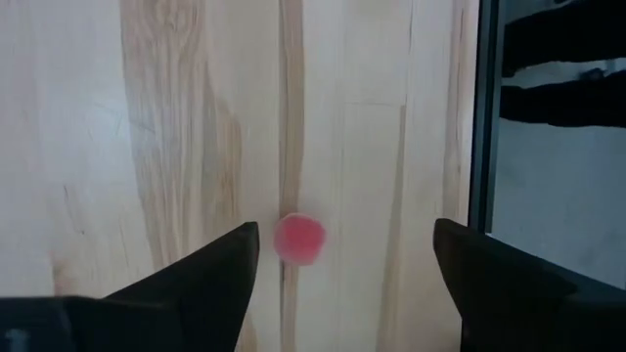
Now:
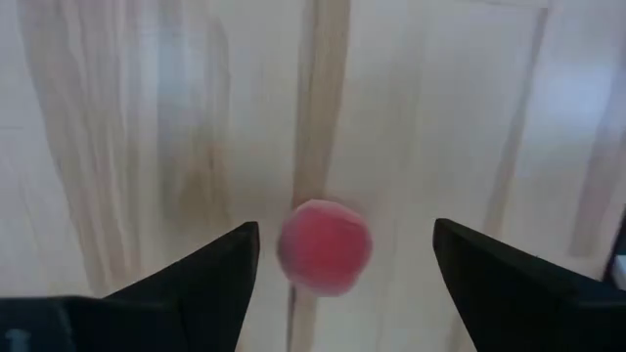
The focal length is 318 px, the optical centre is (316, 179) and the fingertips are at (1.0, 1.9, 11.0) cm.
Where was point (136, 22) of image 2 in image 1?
[191, 120]
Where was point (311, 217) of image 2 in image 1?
[291, 220]
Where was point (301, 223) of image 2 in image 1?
[286, 223]
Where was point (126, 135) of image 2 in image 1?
[183, 183]
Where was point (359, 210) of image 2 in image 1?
[318, 218]
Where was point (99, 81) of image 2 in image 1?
[169, 154]
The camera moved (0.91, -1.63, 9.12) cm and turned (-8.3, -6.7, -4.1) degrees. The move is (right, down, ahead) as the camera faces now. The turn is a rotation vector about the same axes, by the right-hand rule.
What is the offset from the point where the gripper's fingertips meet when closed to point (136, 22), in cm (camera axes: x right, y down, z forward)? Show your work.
In image 1: (191, 120)
Lens distortion: small
Without the rotation = (191, 120) rotated by (8.3, 6.7, 4.1) degrees = (234, 66)
Disparity in x = 234 - 136 = 98 px
Pixels from centre = 234 - 316 = -82 px
Depth = (focal length * move right - pixels from centre * move ahead) / disparity = (318 * 0.91 - (-82) * 9.12) / 98 = (289.38 - (-747.84)) / 98 = 1037.22 / 98 = 10.6 cm
Right of the camera = (x - centre x) * depth / focal length = (136 - 316) * 10.6 / 318 = -6.0 cm
Down from the camera = (y - centre y) * depth / focal length = (22 - 179) * 10.6 / 318 = -5.2 cm
From the fingertips = (right, down, depth) - fingertips = (-6.0, -5.2, 10.6) - (1.0, 1.9, 11.0) = (-7.0, -7.1, -0.4) cm
Between the fingers? no
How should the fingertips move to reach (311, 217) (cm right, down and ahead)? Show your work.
In image 1: (291, 220)
Lens distortion: small
Without the rotation = (291, 220) rotated by (8.3, 6.7, 4.1) degrees = (327, 173)
Disparity in y = 173 - 217 = -44 px
Pixels from centre = 173 - 179 = -6 px
Depth = (focal length * move down - pixels from centre * move ahead) / disparity = (318 * (-1.63) - (-6) * 9.12) / (-44) = (-518.34 - (-54.72)) / (-44) = -463.62 / (-44) = 10.5 cm
Right of the camera = (x - centre x) * depth / focal length = (311 - 316) * 10.5 / 318 = -0.2 cm
Down from the camera = (y - centre y) * depth / focal length = (217 - 179) * 10.5 / 318 = 1.3 cm
From the fingertips = (right, down, depth) - fingertips = (-0.2, 1.3, 10.5) - (1.0, 1.9, 11.0) = (-1.2, -0.6, -0.5) cm
Between the fingers? yes
